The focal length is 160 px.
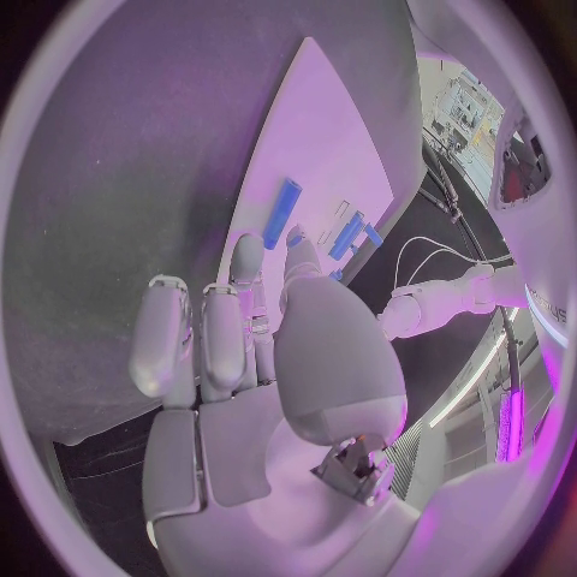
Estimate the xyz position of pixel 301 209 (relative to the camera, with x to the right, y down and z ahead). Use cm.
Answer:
(1.8, -6.1, 15.2)

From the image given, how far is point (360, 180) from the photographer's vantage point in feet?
0.594

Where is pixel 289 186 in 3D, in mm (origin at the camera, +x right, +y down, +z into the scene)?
(4, -57, 107)

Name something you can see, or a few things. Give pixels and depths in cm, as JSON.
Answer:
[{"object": "blue block", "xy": [284, 213], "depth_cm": 11.7}]

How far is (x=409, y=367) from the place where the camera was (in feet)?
2.726

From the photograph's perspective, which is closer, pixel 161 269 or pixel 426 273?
pixel 161 269

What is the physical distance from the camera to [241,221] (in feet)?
0.389

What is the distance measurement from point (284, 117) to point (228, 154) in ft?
0.129

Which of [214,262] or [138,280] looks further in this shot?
[214,262]

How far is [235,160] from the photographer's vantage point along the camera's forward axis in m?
0.086

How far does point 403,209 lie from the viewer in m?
0.522

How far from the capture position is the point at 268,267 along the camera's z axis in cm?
18.9

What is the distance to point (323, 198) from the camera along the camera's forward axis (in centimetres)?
16.1

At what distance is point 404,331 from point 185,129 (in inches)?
19.40

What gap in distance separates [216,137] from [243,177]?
0.099 feet

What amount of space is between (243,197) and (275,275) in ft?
0.376

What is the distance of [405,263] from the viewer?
24.66 inches

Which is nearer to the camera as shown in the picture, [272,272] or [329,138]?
[329,138]
